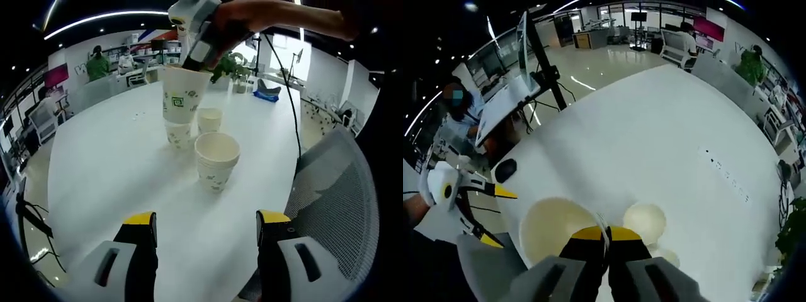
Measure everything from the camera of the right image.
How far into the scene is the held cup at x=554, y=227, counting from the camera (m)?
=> 0.119
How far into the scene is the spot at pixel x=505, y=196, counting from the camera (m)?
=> 0.168
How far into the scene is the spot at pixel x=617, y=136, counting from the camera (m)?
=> 0.370
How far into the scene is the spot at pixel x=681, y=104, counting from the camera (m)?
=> 0.425
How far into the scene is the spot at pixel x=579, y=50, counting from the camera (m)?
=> 3.168
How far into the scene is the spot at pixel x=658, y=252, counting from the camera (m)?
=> 0.159
